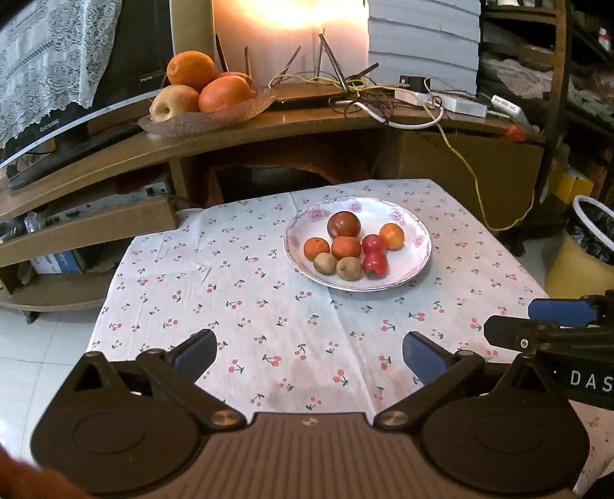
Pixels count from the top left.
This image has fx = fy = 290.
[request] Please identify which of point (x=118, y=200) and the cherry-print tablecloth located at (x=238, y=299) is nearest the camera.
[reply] The cherry-print tablecloth located at (x=238, y=299) is closer.
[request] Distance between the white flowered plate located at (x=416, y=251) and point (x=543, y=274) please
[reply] They're about 0.71m apart.
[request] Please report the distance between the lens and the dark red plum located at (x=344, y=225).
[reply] 0.35m from the camera.
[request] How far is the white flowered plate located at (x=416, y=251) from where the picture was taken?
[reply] Maybe 0.34m.
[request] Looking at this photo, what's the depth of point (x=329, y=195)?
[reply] That's 0.48m.
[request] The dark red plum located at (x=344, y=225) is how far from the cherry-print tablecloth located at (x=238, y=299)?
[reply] Around 0.16m, point to point.
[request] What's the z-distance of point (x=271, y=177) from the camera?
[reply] Roughly 0.55m from the viewpoint.
